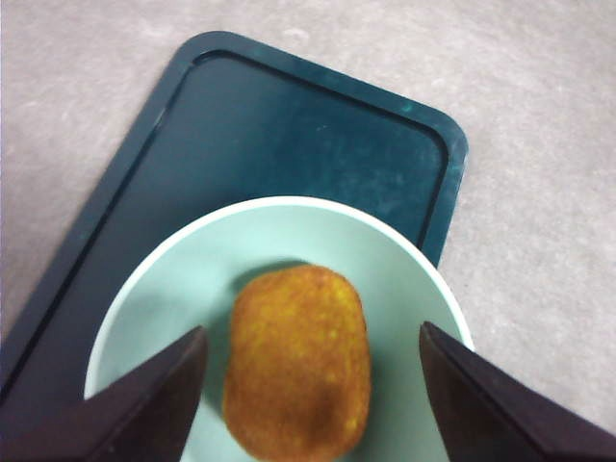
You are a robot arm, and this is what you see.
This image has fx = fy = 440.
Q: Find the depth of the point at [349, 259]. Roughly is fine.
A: Its depth is about 0.17 meters.
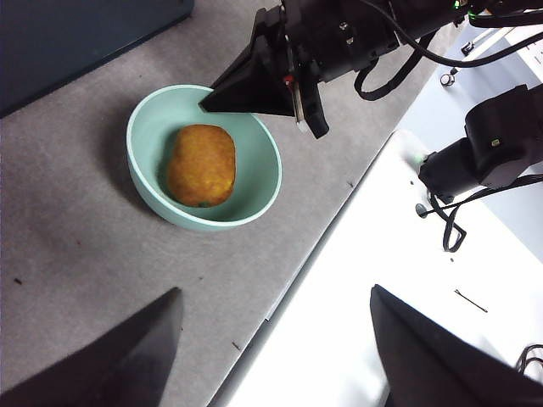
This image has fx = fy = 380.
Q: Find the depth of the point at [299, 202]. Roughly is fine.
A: Its depth is about 0.39 meters.
